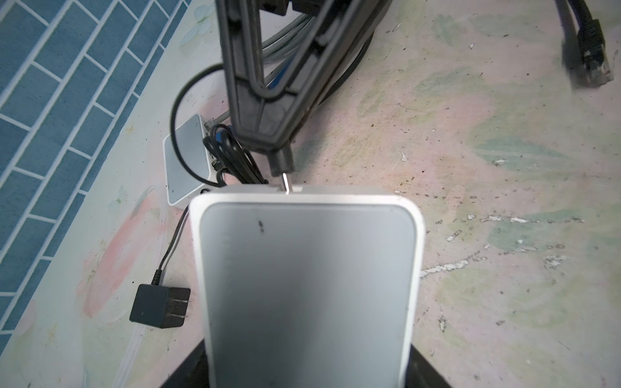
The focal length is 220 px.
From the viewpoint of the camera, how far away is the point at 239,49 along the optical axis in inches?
2.51

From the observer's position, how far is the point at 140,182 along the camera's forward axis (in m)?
0.35

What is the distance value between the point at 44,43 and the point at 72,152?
162 mm

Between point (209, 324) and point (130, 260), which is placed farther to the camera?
point (130, 260)

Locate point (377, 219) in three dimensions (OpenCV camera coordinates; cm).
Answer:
(2.2, 0.2, 6.5)

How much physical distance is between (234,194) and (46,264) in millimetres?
577

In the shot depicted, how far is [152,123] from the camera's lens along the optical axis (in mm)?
391

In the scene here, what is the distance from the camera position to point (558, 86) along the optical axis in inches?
6.18

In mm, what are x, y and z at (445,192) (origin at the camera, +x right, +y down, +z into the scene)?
(109, -14, 165)

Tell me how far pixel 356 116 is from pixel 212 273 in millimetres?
202

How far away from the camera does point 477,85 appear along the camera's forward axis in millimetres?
180

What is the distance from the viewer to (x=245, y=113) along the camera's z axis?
2.57 inches

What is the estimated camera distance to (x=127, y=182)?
1.190 ft

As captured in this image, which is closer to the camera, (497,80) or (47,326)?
(497,80)

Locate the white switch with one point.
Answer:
[309,285]

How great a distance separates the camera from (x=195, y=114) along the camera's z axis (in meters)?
0.28

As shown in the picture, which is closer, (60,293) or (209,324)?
(209,324)

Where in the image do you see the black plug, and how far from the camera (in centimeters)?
[280,161], 7.0 centimeters

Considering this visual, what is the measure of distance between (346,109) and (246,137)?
189 millimetres
